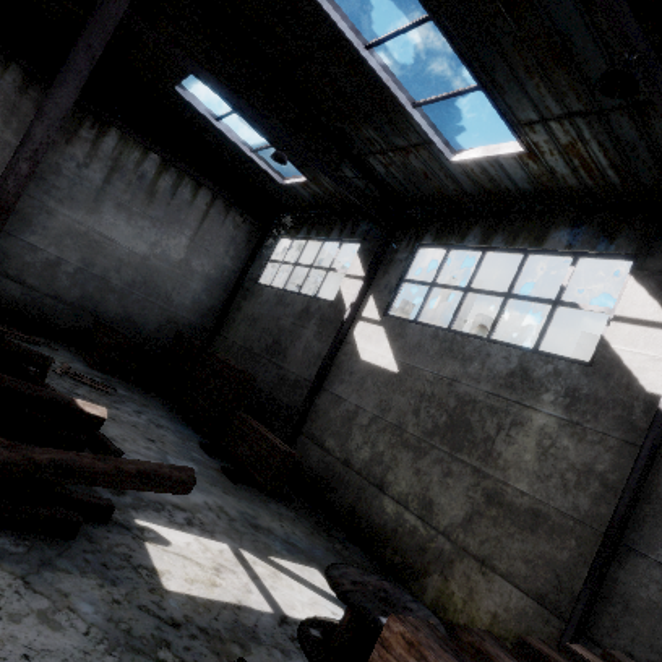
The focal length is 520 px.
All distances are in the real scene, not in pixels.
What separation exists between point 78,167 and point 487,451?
50.9 feet

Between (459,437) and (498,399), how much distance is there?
3.36 feet

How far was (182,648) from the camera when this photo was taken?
15.5ft

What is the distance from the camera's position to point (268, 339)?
17.1 m

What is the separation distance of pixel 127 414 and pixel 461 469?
24.9 feet

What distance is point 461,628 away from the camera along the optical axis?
2.34 m

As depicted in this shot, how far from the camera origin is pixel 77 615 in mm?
4470

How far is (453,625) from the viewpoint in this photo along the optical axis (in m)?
8.38

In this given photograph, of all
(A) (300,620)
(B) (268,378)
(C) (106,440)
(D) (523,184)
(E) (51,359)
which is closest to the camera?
(A) (300,620)

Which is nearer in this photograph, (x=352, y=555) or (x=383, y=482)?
(x=352, y=555)

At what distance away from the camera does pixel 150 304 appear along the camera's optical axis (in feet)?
62.5

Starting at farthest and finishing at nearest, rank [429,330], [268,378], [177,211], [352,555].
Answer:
[177,211] > [268,378] > [429,330] > [352,555]

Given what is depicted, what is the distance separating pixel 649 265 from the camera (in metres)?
8.43

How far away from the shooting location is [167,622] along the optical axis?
5.00 meters

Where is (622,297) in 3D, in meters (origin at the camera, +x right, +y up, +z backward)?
(4.78, 0.55, -8.56)

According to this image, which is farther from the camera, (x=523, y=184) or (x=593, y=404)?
(x=523, y=184)

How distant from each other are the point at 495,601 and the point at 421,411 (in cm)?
379

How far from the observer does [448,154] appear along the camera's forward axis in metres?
10.9

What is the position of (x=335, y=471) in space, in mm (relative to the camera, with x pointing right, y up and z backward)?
(87, -3238, -12002)

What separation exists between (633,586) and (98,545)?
6.68 metres

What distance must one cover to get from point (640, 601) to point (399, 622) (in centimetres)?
634

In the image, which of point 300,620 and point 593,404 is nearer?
point 300,620

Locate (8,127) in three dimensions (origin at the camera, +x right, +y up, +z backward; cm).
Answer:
(-990, 626, -1590)
